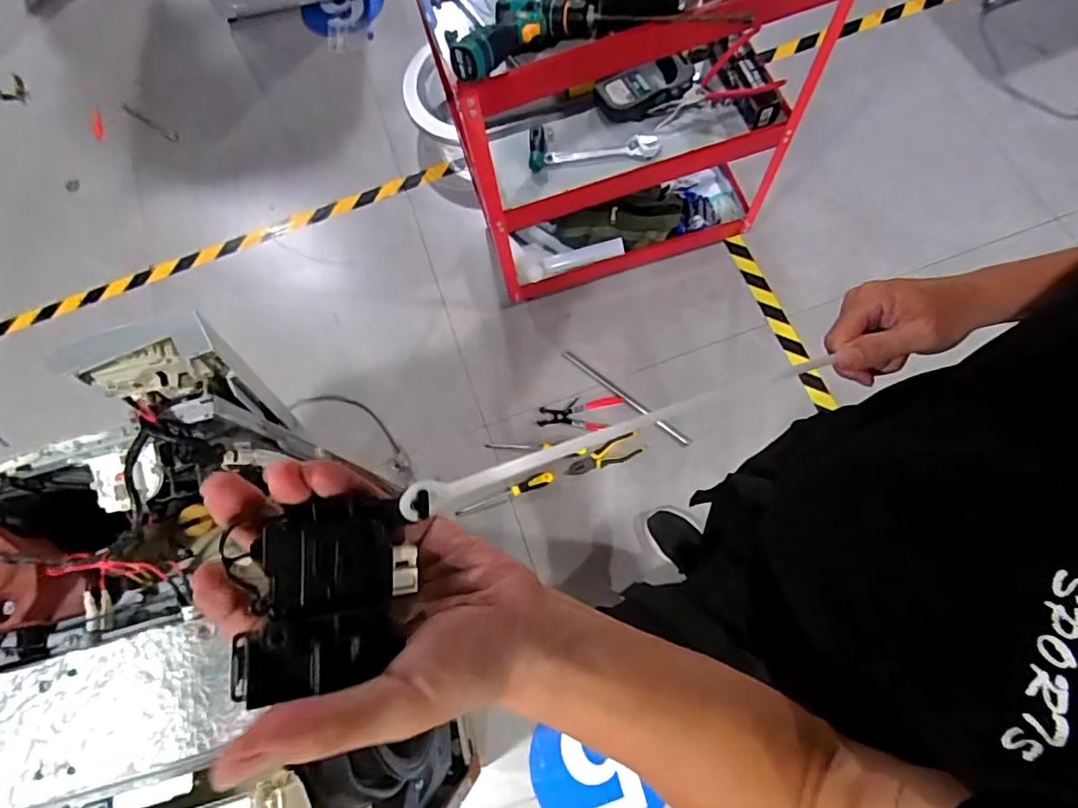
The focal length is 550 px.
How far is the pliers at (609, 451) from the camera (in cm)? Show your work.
Edge pixels: (565, 473), (640, 441)
Actual span parallel to the image plane ~ 19.2 cm
Span in the image = sqrt((640 - 565)**2 + (473 - 441)**2) = 82 px
Distance from the camera = focal length * actual span / span in the image = 550 * 19.2 / 82 = 128.8 cm
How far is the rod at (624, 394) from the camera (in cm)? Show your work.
Edge pixels: (563, 351), (689, 445)
Actual span parallel to the image plane ~ 38.6 cm
Span in the image = sqrt((689 - 563)**2 + (445 - 351)**2) = 157 px
Distance from the camera = focal length * actual span / span in the image = 550 * 38.6 / 157 = 135.2 cm
